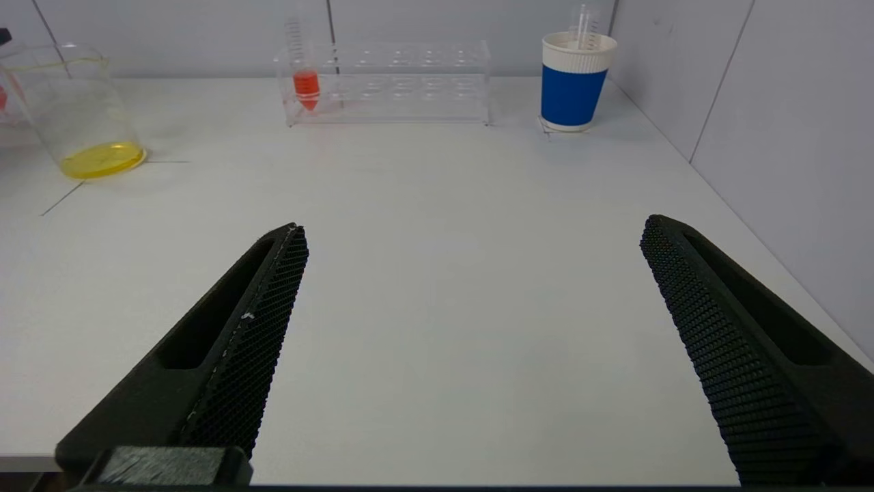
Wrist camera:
Q1. Compared to 0.04 m, is the cup at 575,67 wider?
A1. Yes.

